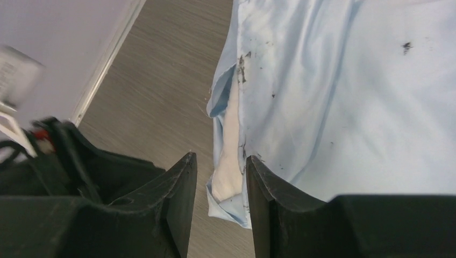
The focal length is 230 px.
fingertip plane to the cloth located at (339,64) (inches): 4.0
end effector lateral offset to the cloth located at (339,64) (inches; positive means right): 4.3
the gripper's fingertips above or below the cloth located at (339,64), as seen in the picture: below
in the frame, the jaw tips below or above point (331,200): above
